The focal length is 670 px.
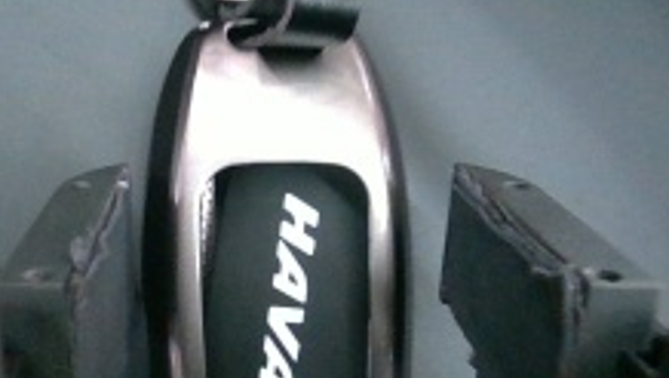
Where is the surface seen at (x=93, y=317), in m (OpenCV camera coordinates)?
(-0.026, 0.014, 0.070)

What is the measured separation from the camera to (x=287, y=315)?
86 millimetres

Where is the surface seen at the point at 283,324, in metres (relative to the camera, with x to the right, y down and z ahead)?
(-0.007, 0.017, 0.086)

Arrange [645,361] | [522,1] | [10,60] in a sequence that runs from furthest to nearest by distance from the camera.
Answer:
[522,1] > [10,60] > [645,361]

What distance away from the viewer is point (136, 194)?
0.110 m

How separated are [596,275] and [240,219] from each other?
41 millimetres

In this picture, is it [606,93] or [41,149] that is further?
[606,93]

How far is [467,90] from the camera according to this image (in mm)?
129

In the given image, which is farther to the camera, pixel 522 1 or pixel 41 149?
pixel 522 1

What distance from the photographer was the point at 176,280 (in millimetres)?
84

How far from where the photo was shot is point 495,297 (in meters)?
0.086

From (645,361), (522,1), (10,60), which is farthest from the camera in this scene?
(522,1)

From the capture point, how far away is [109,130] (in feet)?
0.368

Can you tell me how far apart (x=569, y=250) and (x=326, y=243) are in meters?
0.029

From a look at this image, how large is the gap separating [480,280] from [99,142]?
0.066 meters

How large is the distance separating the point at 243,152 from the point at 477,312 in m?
0.037

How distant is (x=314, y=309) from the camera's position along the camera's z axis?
87 mm

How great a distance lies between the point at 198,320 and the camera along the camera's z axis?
8.4 centimetres

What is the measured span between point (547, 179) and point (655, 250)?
25 mm

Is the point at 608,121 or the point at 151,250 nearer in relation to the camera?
the point at 151,250

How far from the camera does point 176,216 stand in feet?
0.277

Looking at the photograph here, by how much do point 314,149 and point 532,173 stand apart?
0.057m

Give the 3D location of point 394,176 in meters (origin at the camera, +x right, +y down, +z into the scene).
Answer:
(0.008, -0.002, 0.093)
